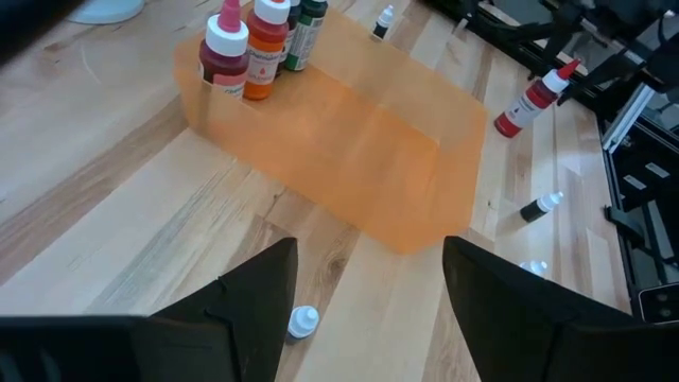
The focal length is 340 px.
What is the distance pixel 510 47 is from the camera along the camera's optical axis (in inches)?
24.94

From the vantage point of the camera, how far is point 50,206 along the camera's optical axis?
0.222m

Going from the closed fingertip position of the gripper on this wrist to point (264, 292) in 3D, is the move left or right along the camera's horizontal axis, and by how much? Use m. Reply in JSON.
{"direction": "left", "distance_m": 0.027}

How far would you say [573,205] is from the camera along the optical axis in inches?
17.97

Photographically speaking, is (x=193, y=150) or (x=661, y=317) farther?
(x=661, y=317)

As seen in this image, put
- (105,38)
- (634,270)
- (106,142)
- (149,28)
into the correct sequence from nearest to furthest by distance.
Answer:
(106,142) → (105,38) → (149,28) → (634,270)

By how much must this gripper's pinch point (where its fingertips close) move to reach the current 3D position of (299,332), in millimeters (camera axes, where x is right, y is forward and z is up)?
(-36, 99, -65)

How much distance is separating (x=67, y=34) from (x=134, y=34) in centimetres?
5.2

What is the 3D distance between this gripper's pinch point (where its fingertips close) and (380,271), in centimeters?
18.8

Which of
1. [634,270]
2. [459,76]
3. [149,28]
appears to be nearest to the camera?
[149,28]

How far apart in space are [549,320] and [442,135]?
1.207 feet

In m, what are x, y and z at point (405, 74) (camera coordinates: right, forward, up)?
(0.070, 0.374, 0.131)

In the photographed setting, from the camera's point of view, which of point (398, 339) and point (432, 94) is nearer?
point (398, 339)

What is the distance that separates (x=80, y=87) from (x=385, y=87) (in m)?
0.289

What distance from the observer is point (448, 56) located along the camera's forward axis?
546 millimetres

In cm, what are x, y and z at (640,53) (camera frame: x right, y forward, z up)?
(32.1, 36.6, 15.2)

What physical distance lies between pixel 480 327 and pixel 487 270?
1.5 centimetres

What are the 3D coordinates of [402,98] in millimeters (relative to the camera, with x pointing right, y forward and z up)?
(70, 394, 111)

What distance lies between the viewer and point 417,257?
313 mm

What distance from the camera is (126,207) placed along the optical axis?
24.0 centimetres

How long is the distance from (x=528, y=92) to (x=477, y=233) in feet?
0.712

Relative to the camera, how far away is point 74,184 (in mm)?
235

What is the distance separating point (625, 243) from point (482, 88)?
0.959 feet

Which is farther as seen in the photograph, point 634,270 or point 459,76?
point 459,76

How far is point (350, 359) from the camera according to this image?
24.3 cm

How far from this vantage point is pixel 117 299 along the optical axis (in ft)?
0.688

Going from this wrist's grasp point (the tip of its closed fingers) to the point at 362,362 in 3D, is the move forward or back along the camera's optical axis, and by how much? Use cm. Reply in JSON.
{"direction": "forward", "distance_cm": 13.5}
